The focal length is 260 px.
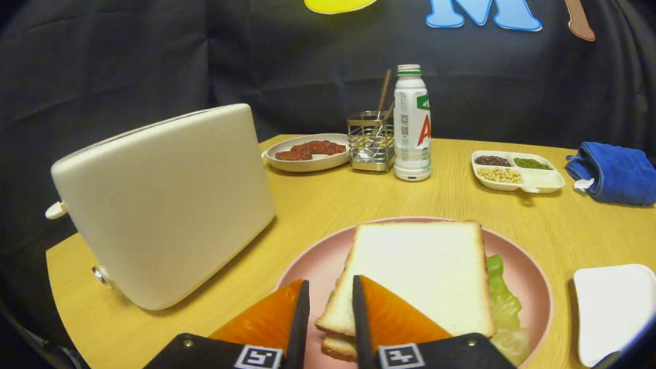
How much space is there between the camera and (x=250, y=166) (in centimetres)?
26.8

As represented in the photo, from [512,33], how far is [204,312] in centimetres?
90.8

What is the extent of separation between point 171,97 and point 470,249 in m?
1.039

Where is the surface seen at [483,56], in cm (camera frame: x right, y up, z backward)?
(42.2, 40.2, -52.0)

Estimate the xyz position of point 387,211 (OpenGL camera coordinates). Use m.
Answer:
(0.078, -0.040, -0.327)

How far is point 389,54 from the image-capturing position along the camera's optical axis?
2.092 ft

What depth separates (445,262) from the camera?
14.3 centimetres

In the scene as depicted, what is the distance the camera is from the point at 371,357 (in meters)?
0.067

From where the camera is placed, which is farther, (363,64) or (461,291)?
(363,64)

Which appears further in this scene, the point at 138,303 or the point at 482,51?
the point at 482,51

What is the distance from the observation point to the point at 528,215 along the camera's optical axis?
9.91 inches

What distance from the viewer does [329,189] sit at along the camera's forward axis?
1.366 ft

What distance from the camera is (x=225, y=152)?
0.233 m

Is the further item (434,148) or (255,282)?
(434,148)

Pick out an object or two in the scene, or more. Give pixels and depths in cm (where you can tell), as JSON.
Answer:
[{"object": "toaster", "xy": [164, 202], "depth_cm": 17.8}, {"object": "pink plate", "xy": [312, 272], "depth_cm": 21.2}, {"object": "white tray", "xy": [614, 312]}, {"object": "leafy greens", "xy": [505, 303], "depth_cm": 11.9}]

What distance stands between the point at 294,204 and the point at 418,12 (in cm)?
69.1

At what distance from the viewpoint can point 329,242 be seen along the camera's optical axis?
23.1 cm

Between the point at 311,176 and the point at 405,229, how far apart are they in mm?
314
